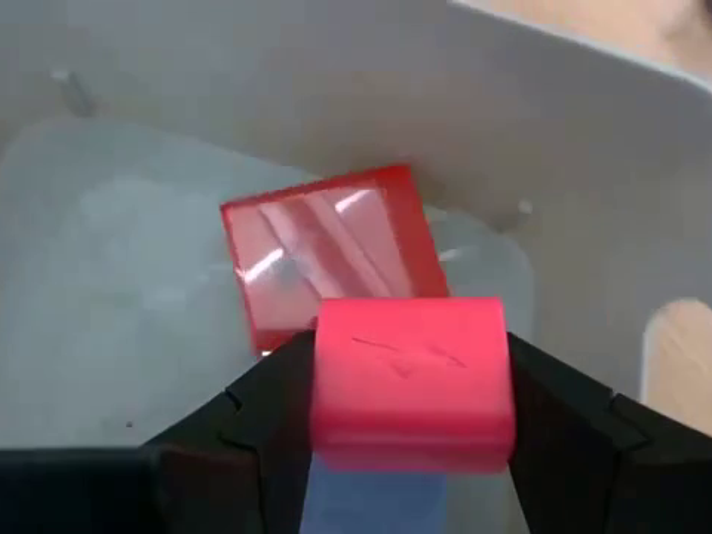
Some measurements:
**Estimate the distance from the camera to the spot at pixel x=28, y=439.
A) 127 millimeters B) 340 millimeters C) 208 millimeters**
A

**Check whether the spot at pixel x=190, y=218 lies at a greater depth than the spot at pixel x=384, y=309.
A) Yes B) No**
A

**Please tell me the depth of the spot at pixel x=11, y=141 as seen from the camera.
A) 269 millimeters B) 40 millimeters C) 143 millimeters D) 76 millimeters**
C

